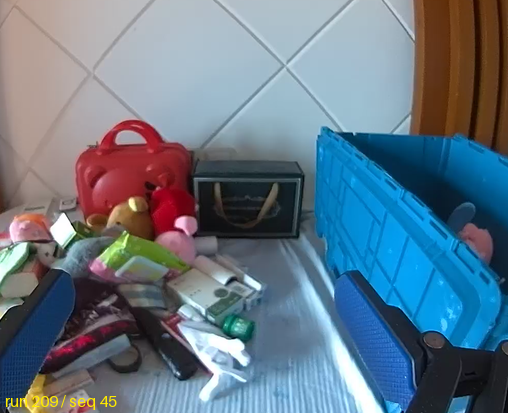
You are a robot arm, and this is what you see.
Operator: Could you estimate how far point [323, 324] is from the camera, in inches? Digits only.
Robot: 22.0
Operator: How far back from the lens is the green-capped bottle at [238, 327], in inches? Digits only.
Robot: 20.1
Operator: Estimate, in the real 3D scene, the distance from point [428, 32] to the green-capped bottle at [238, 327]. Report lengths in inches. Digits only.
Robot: 37.7
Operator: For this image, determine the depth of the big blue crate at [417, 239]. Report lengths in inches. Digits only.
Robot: 11.6
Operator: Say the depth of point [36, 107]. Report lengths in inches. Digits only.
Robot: 32.9
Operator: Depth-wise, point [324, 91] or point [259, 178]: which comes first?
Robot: point [259, 178]
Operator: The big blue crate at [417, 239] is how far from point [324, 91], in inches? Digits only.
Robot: 29.5
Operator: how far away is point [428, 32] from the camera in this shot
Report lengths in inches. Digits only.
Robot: 30.2
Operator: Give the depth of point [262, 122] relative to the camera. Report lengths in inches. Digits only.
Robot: 37.5
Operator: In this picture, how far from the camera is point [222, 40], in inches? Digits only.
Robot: 32.8
